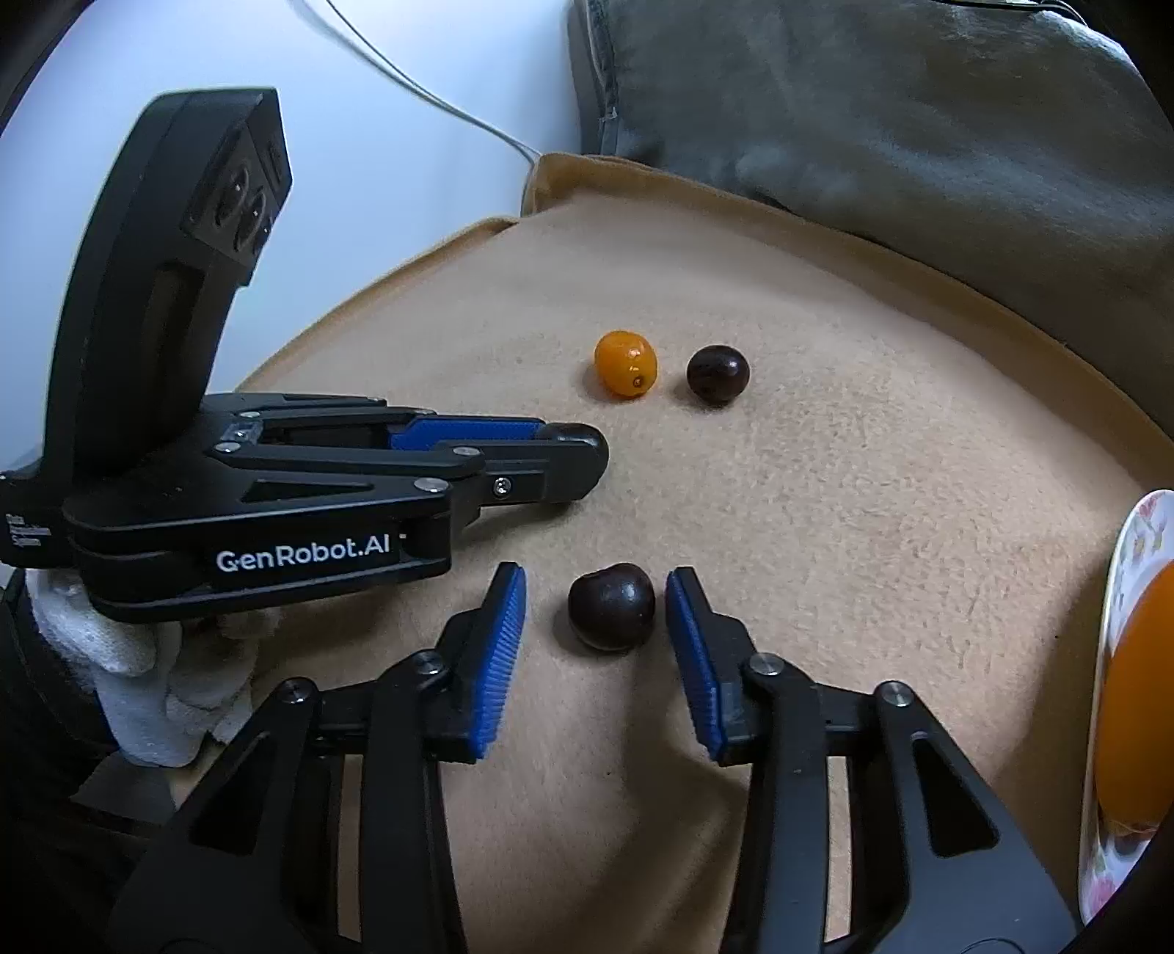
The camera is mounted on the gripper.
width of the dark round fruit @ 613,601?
About 2.3cm, judging by the image.

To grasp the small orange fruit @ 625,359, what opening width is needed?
Around 2.4cm across.

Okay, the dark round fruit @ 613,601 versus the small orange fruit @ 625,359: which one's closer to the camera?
Pretty sure it's the dark round fruit.

